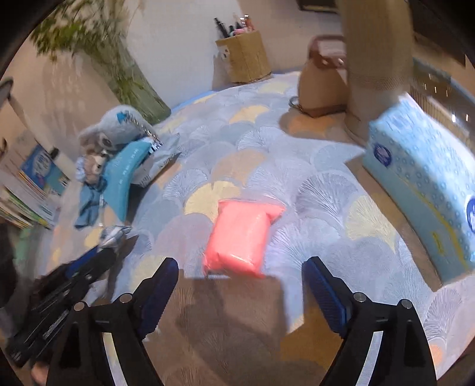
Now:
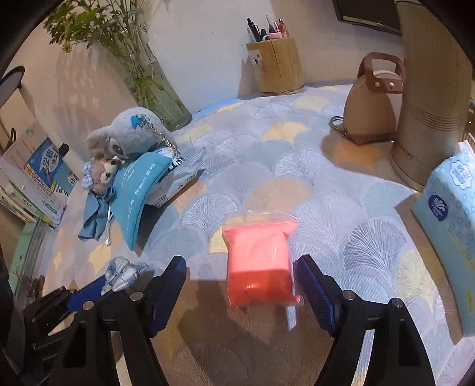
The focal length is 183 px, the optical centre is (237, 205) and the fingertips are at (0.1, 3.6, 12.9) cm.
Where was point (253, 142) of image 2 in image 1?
[221, 125]
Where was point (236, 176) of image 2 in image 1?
[206, 154]
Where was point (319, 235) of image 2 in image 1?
[272, 189]
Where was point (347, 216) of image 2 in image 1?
[297, 172]
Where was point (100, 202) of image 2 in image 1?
[93, 191]
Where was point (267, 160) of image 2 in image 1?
[231, 138]
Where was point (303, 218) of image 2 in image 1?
[259, 178]
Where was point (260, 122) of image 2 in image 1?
[229, 108]
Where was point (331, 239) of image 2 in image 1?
[283, 192]
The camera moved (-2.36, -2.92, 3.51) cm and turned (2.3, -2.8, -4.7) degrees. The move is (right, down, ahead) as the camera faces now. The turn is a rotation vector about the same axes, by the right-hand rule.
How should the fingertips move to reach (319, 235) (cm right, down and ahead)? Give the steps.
Match in image 1: (272, 189)
Lens distortion: too large to triangulate
Depth by eye ≈ 13.7 cm
Right of the camera ≈ 6.6 cm
Down from the camera ≈ 2.4 cm
From the fingertips = (right, down, depth) − fingertips = (6.6, 2.4, 13.7) − (0.1, 3.6, 12.9) = (6.5, -1.2, 0.8) cm
Between the fingers? no
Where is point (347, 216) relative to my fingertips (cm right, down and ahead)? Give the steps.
Match in image 1: (297, 172)
Lens distortion: too large to triangulate
Depth by eye ≈ 13.6 cm
Right of the camera ≈ 9.4 cm
Down from the camera ≈ 0.9 cm
From the fingertips = (right, down, depth) − fingertips = (9.4, 0.9, 13.6) − (0.1, 3.6, 12.9) = (9.3, -2.7, 0.7) cm
Between the fingers? no
